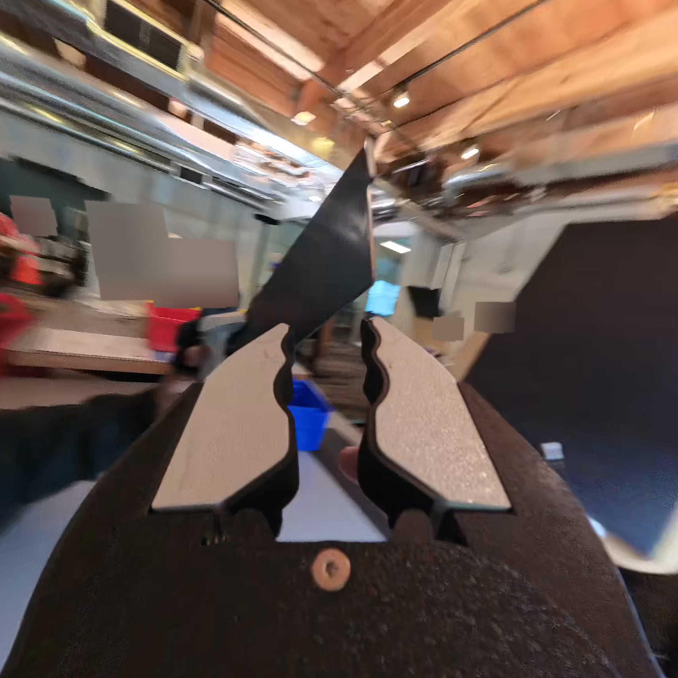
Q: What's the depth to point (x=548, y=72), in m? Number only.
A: 2.83
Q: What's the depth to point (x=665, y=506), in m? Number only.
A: 0.32
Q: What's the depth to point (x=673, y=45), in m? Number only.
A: 2.20
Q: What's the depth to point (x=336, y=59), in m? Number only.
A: 3.32
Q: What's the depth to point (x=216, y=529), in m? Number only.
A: 0.06
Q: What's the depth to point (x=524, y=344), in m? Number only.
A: 0.51
